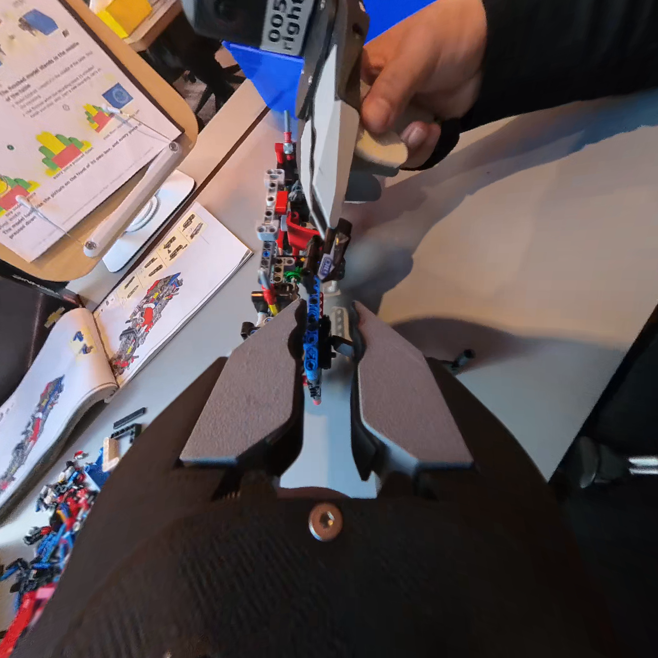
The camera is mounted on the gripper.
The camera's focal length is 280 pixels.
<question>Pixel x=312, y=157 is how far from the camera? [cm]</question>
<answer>18.2 centimetres.</answer>
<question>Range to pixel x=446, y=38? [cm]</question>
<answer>17.1 centimetres.</answer>
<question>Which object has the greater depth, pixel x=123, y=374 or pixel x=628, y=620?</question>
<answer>Pixel x=123, y=374.</answer>
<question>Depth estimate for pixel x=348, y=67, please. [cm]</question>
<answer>14.6 centimetres.</answer>
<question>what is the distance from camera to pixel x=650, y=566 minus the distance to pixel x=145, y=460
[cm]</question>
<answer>6.7 centimetres.</answer>
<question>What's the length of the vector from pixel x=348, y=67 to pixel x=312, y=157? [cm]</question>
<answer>4.9 centimetres.</answer>
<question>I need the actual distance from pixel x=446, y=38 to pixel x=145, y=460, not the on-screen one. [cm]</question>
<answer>26.2 centimetres.</answer>
